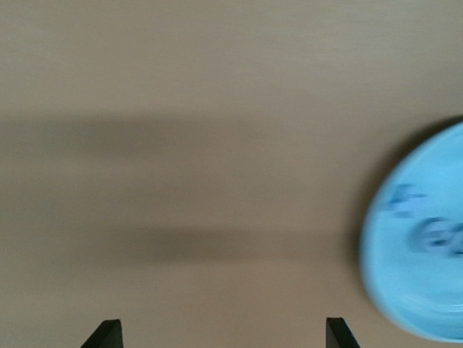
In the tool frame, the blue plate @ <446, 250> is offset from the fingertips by 181 mm right, 1 mm up and 127 mm forward.
